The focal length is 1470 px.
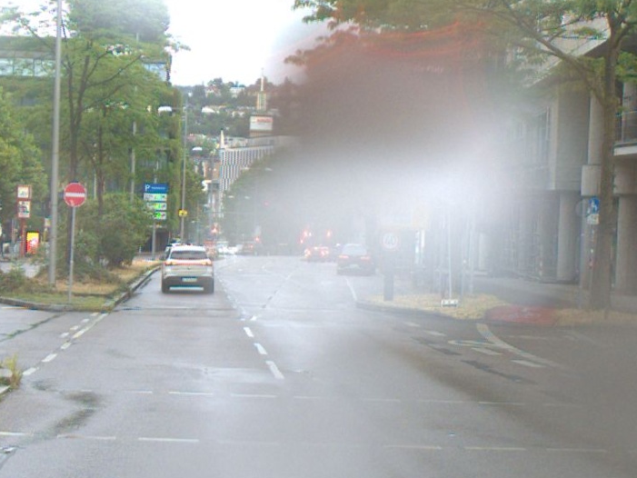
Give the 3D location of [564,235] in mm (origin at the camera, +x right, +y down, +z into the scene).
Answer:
(11202, -150, 67819)

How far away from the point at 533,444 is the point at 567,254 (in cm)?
5589

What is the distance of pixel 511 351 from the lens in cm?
2640

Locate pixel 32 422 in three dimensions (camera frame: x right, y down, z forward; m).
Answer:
(-2.63, 1.60, 13.35)

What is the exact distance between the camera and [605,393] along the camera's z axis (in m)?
18.2

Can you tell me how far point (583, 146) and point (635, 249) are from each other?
543 inches

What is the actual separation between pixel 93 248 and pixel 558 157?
2569cm

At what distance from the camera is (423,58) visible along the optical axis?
44.3m

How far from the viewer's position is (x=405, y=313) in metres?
38.9

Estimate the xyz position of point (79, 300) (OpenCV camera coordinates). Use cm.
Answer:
(-649, 158, 3955)

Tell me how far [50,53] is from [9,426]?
37772 millimetres

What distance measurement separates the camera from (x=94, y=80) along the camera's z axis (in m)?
58.0

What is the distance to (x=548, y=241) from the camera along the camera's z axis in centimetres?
7468

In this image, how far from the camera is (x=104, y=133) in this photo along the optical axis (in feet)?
191

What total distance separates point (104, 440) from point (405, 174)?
30.5m

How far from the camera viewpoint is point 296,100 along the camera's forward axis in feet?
138

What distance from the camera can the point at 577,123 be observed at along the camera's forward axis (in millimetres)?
67025
